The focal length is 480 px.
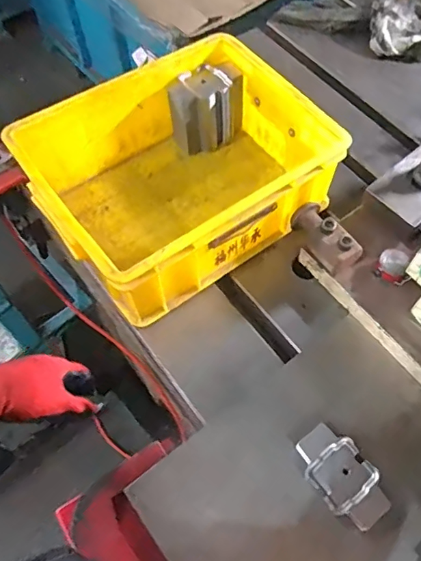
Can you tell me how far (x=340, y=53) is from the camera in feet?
2.879

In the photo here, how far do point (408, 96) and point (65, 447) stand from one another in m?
1.283

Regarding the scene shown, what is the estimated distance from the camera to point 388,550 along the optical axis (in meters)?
0.466

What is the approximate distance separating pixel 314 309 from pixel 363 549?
0.887 feet

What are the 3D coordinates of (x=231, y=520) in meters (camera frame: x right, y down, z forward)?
(0.022, 0.249, 0.496)

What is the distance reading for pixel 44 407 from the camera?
19.53 inches

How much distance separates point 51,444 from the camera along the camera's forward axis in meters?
1.455

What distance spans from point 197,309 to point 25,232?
39.3cm

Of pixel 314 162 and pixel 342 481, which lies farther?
pixel 314 162

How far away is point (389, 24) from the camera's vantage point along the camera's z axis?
0.842m

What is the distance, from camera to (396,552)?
1.530 feet

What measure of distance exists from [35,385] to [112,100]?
14.93 inches

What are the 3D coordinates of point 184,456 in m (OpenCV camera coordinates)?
(-0.026, 0.189, 0.518)

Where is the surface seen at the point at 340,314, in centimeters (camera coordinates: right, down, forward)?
(16.4, 4.3, 59.3)

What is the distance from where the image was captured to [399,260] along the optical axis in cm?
57.3

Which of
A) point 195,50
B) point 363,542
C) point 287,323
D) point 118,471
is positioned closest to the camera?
point 363,542

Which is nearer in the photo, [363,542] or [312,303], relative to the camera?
[363,542]

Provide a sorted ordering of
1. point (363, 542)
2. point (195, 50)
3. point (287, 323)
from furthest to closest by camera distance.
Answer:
point (195, 50), point (287, 323), point (363, 542)

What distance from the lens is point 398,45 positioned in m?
0.841

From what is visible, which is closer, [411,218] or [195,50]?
[411,218]

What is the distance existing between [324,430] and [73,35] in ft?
7.360

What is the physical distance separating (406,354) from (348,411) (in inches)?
3.74

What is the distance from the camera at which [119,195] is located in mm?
696
